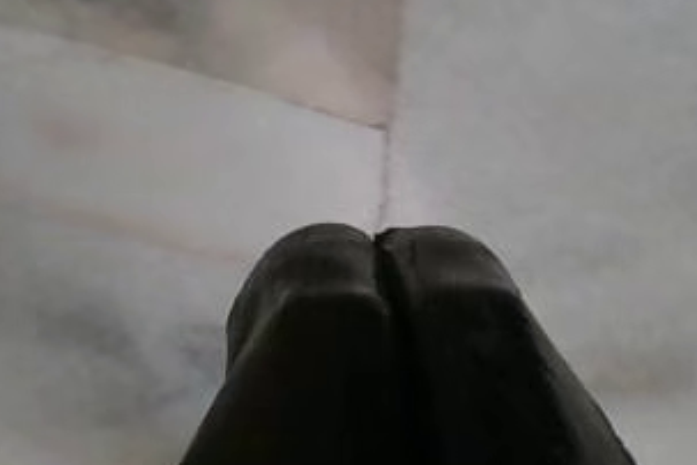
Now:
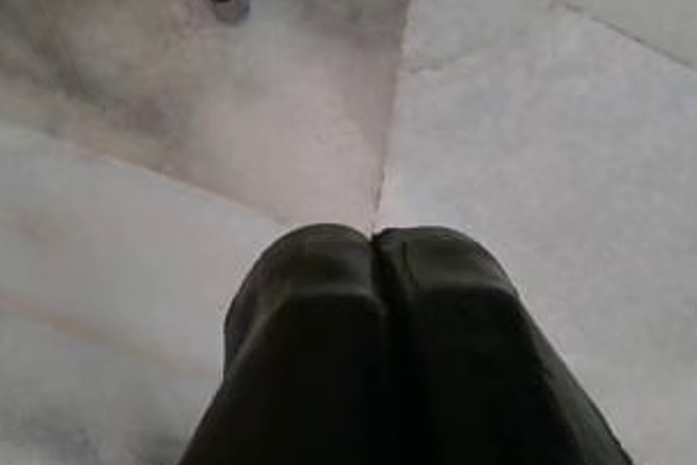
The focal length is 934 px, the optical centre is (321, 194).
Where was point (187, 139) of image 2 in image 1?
[203, 33]
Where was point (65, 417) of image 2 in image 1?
[103, 314]
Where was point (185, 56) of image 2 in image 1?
out of view
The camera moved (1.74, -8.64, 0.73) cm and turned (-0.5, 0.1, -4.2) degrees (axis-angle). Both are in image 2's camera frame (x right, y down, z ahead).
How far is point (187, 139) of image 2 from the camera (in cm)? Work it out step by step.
Match in image 1: (203, 33)
Lens distortion: small
With the camera's turn undone = (203, 33) rotated by (0.5, -0.1, 4.2) degrees = (214, 16)
Disparity in y = 16 - 139 = -123 px
Pixels from centre = 16 - 194 = -178 px
Depth = (focal length · move down - pixels from centre · move ahead) / disparity = (934 · (-8.64) - (-178) · 0.73) / (-123) = (-8069.76 - (-129.94)) / (-123) = -7939.82 / (-123) = 64.6 cm
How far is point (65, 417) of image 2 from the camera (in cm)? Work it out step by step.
Match in image 1: (103, 314)
Lens distortion: small
With the camera's turn undone = (103, 314) rotated by (0.5, -0.1, 4.2) degrees = (94, 289)
Disparity in y = 289 - 417 = -128 px
Pixels from centre = 289 - 194 = 95 px
Depth = (focal length · move down - pixels from centre · move ahead) / disparity = (934 · (-8.64) - 95 · 0.73) / (-128) = (-8069.76 - 69.35) / (-128) = -8139.11 / (-128) = 63.6 cm
